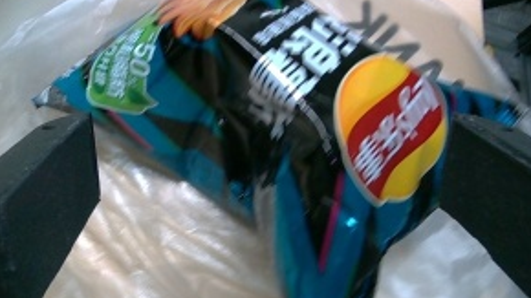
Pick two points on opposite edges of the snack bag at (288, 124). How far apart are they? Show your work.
Actual size ~ 15.3 cm
Edge pixels: (145, 15), (416, 223)
Size in the image = sqrt((416 - 145)**2 + (223 - 15)**2) = 342 px
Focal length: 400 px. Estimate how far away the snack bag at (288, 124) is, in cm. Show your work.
Depth = focal length * actual size / size in the image = 400 * 15.3 / 342 = 17.9 cm
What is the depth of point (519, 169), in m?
0.072
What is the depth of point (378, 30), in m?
0.262
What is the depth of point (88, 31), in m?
0.212
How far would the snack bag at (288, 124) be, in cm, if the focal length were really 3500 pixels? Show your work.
Depth = focal length * actual size / size in the image = 3500 * 15.3 / 342 = 156.6 cm
